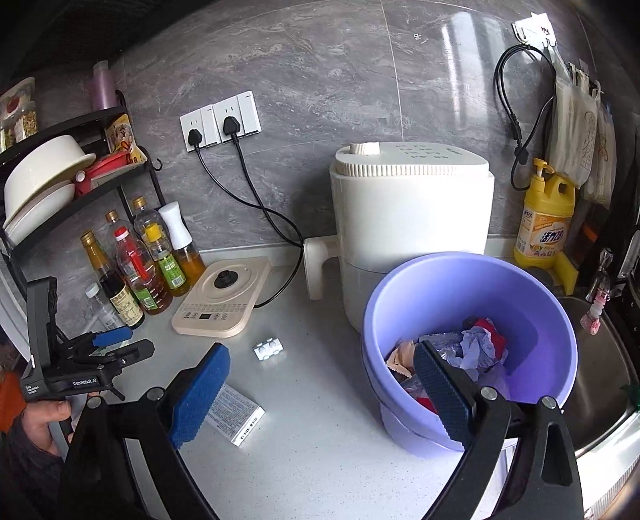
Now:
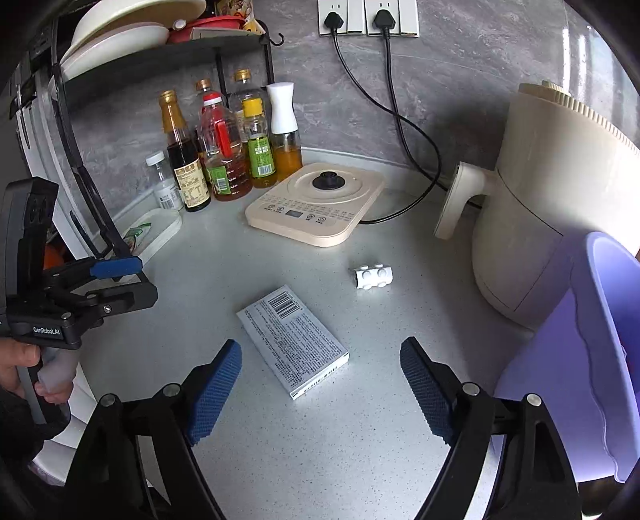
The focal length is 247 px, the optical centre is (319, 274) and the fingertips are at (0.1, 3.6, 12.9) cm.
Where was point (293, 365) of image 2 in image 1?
[227, 423]
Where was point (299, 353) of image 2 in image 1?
[229, 415]
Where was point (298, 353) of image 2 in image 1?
[229, 415]
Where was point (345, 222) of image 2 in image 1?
[241, 312]
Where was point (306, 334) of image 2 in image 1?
[230, 402]
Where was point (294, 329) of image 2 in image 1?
[222, 401]
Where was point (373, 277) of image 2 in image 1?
[267, 350]
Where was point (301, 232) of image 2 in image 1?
[213, 330]
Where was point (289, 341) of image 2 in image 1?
[221, 409]
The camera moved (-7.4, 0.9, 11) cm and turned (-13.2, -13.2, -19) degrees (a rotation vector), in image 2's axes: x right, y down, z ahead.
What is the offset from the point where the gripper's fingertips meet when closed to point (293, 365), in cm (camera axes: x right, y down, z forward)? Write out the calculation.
Match in image 1: (227, 423)
Lens distortion: too large to triangulate
Estimated depth ≈ 20.2 cm
Right of the camera ≈ -2.3 cm
Down from the camera ≈ 7.9 cm
From the fingertips = (right, down, depth) − fingertips = (-2.3, 7.9, 20.2) − (0.1, 3.6, 12.9) = (-2.4, 4.3, 7.3) cm
Between the fingers? no
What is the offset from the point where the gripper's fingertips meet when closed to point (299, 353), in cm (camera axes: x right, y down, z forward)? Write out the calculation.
Match in image 1: (229, 415)
Lens distortion: too large to triangulate
Estimated depth ≈ 20.9 cm
Right of the camera ≈ -1.8 cm
Down from the camera ≈ 7.0 cm
From the fingertips = (right, down, depth) − fingertips = (-1.8, 7.0, 20.9) − (0.1, 3.6, 12.9) = (-1.9, 3.4, 8.0) cm
Between the fingers? no
